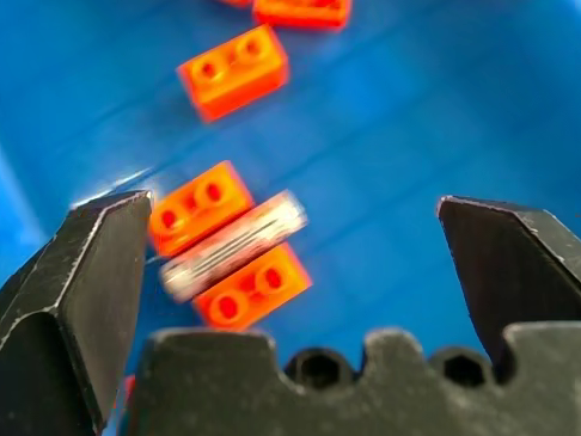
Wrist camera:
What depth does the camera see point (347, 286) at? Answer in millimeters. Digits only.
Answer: 154
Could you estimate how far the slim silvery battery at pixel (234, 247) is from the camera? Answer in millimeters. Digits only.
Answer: 141
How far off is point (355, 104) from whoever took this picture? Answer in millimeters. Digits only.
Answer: 164
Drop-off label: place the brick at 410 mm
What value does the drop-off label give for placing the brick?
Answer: 410 mm
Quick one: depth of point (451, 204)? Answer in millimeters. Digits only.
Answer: 101
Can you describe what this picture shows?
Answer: Several orange toy bricks with studs lie on a blue surface, and a slim silvery cylinder sits between two of them. The dark jaws of a gripper frame the view at the left, right and bottom. The picture is somewhat blurry.
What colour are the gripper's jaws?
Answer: The gripper's jaws are black or dark grey.
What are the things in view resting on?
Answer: A blue surface with faint lines
